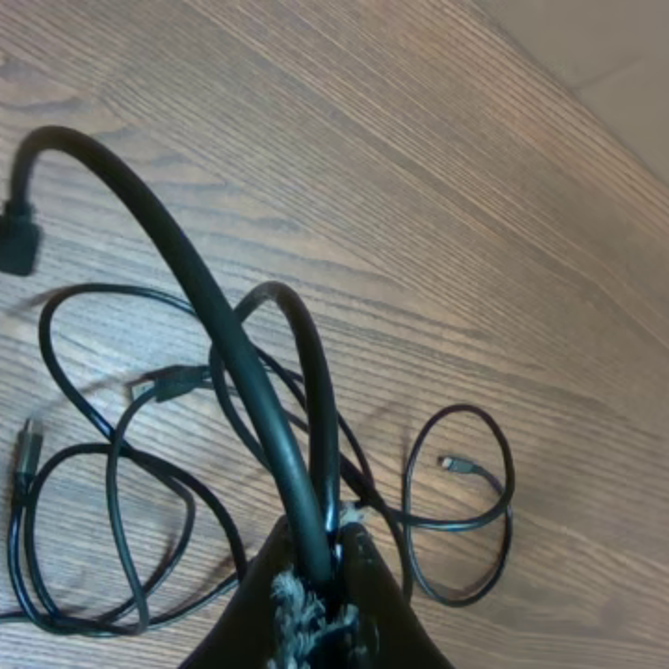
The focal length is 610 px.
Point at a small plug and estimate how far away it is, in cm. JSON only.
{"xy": [13, 225], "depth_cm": 30.6}
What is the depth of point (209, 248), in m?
0.361
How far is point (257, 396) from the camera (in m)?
0.088
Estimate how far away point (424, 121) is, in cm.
45.9
